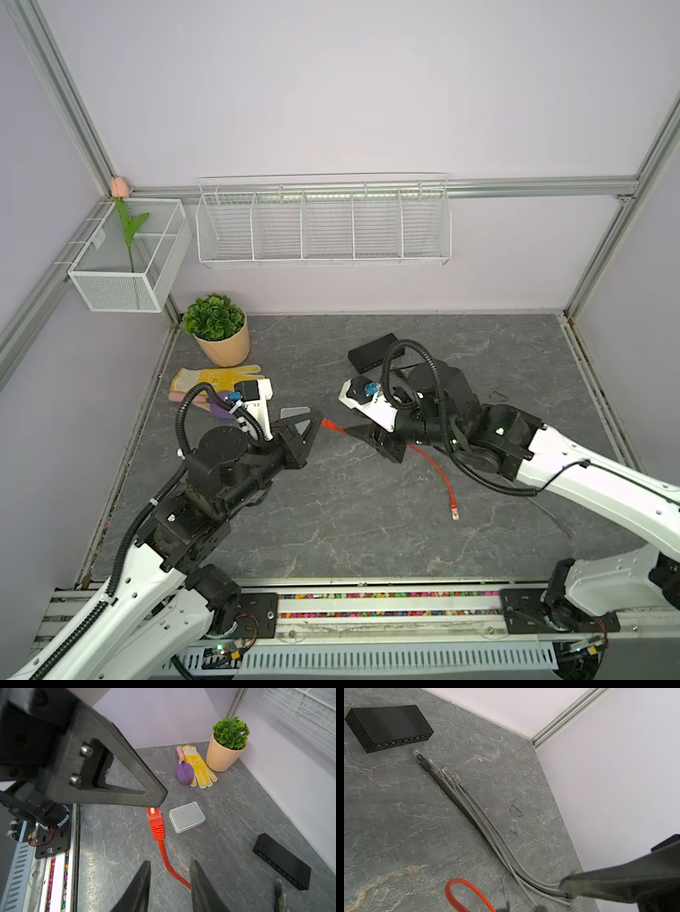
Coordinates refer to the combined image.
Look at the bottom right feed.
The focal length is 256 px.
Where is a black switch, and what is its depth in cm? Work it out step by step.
Position in the image: (388, 728)
Opposite edges: (352, 732), (424, 716)
Span in the image = √((424 - 352)² + (732 - 716)²) = 74 px
Physical span ≈ 13.7 cm
Depth = focal length · physical span / span in the image = 256 · 13.7 / 74 = 47.4 cm
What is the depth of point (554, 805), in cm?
82.0
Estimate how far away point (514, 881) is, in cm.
52.0
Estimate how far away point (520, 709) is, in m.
0.84
